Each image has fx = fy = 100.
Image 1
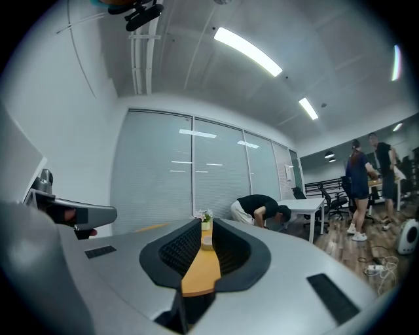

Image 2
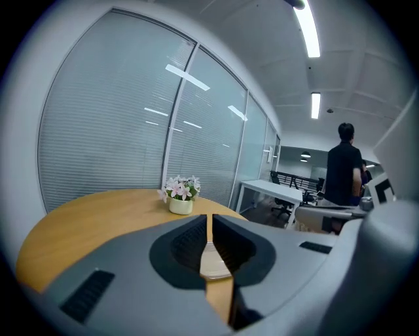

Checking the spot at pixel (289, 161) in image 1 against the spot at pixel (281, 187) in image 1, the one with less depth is the spot at pixel (281, 187) in image 1.
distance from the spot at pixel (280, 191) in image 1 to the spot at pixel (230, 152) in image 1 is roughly 1.67 meters
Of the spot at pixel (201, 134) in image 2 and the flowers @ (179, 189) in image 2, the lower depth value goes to the flowers @ (179, 189) in image 2.
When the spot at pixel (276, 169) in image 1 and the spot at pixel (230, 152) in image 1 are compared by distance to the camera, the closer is the spot at pixel (230, 152) in image 1.
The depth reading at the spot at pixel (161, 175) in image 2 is 0.79 meters.
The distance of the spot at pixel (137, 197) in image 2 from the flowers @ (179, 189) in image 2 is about 0.32 meters.
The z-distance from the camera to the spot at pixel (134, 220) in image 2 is 0.33 meters.
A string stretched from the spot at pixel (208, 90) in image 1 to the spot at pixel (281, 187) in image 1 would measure 2.87 meters.
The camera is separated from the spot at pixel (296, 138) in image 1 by 3.23 meters.
